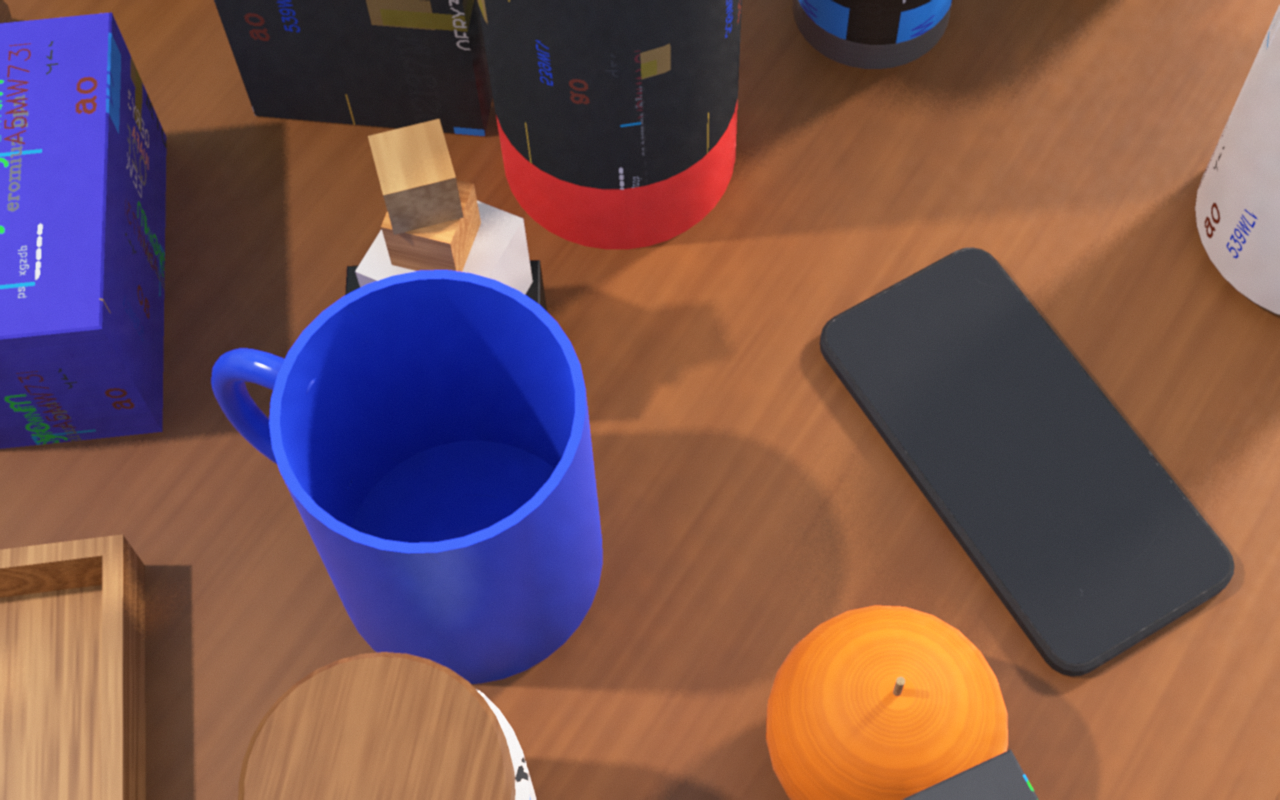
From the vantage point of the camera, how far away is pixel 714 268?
666 mm

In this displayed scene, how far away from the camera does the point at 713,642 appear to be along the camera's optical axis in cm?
60.1

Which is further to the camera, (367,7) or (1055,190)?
(1055,190)

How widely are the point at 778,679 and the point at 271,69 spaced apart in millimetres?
298

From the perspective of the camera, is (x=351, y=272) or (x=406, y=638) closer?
(x=406, y=638)

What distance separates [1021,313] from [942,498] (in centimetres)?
7.8

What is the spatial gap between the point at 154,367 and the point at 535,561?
7.34 inches

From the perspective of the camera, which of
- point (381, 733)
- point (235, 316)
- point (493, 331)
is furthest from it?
point (235, 316)

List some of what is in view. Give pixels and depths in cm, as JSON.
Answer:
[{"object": "cube", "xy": [416, 176], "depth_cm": 54.1}]

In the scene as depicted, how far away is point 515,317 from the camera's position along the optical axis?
1.777 ft

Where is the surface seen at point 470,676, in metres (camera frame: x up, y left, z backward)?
(-0.089, 0.055, -0.590)

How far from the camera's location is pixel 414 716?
0.481 meters

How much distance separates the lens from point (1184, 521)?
0.608 metres

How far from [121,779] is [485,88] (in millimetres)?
284

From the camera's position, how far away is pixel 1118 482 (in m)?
0.615

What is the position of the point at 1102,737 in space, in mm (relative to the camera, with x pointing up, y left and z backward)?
(-108, -148, -584)

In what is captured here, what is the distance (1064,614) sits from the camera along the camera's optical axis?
0.594 metres

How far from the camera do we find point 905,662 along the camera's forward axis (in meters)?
0.528
